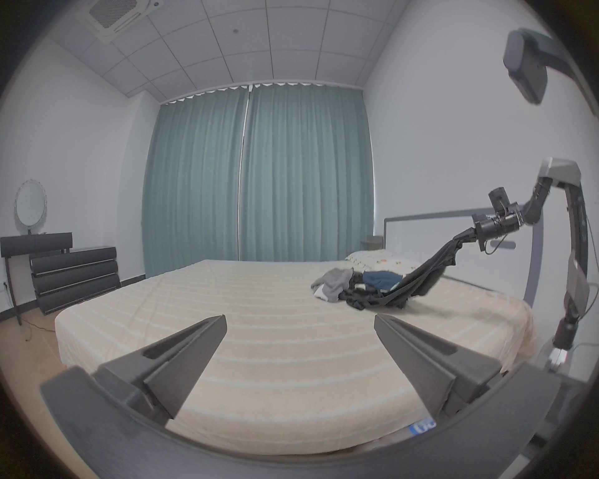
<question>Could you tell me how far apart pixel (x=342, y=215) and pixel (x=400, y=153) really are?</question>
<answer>0.97 m</answer>
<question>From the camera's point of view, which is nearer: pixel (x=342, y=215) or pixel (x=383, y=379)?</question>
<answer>pixel (x=383, y=379)</answer>
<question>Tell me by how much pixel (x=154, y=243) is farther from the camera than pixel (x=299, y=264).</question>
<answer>0.35 m</answer>
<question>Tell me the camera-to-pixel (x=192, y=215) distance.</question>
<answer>1.86 m</answer>
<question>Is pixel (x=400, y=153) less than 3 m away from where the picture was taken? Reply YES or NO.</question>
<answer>YES</answer>
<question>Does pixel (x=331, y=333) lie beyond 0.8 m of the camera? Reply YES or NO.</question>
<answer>NO</answer>
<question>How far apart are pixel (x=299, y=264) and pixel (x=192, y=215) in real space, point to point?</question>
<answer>1.52 m</answer>
